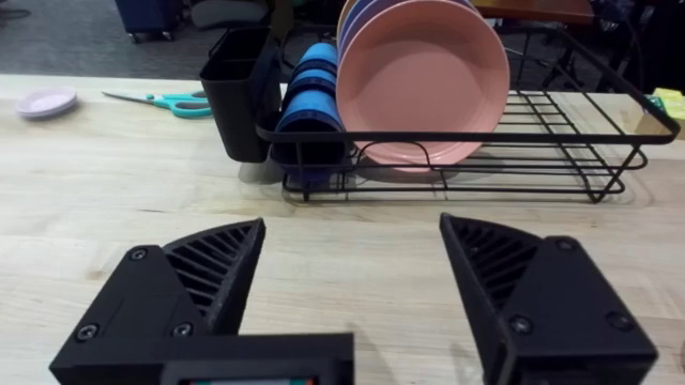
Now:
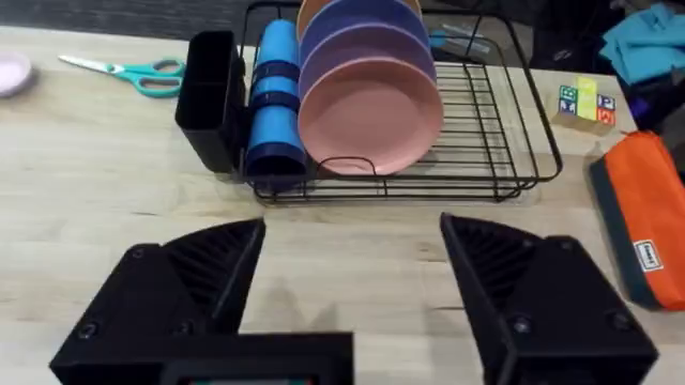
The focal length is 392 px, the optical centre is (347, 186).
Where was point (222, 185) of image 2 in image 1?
[246, 186]
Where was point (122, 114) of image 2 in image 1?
[151, 130]
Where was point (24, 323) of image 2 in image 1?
out of view
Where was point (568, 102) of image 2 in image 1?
[653, 108]
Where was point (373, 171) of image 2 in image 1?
[426, 161]
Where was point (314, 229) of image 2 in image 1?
[354, 228]
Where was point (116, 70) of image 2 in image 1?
[155, 98]
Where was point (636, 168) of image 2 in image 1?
out of view
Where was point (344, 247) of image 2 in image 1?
[394, 247]
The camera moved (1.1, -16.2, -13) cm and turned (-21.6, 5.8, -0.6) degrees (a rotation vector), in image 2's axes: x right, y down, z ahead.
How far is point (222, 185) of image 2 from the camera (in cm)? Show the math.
Match in image 1: (246, 186)
Lens distortion: small
Corrected for the turn = (246, 186) rotated by (21.6, -5.8, 0.6) degrees = (193, 26)
Shift in y = 26 − 185 = -159 px
Pixels from centre = 26 − 186 = -160 px
Depth = (focal length × move down − pixels from centre × move ahead) / shift = (392 × (-16.2) − (-160) × (-13)) / (-159) = (-6350.4 − 2080) / (-159) = -8430.4 / (-159) = 53.0 cm
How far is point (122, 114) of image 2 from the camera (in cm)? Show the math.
Match in image 1: (151, 130)
Lens distortion: small
Corrected for the turn = (151, 130) rotated by (21.6, -5.8, 0.6) degrees = (66, -51)
Shift in y = -51 − 114 = -165 px
Pixels from centre = -51 − 186 = -237 px
Depth = (focal length × move down − pixels from centre × move ahead) / shift = (392 × (-16.2) − (-237) × (-13)) / (-165) = (-6350.4 − 3081) / (-165) = -9431.4 / (-165) = 57.2 cm
